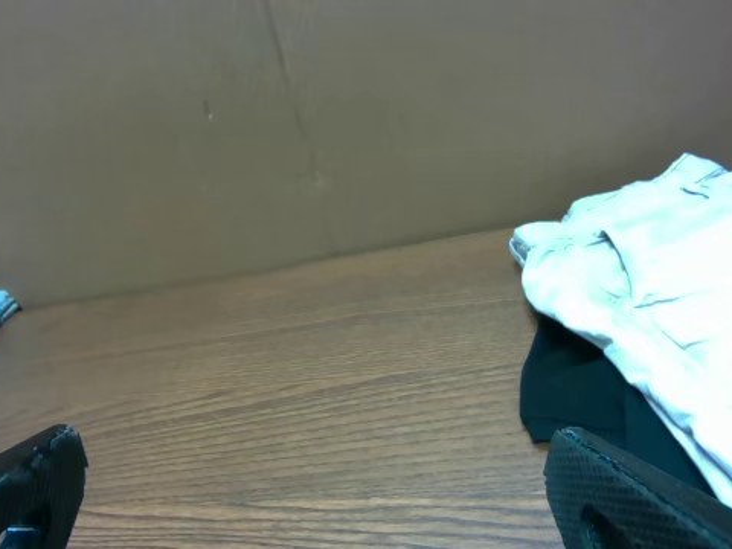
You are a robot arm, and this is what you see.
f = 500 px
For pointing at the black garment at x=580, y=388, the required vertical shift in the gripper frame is down.
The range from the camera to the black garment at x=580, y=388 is 0.32 m.
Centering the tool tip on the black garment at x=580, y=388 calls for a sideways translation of 0.17 m right.
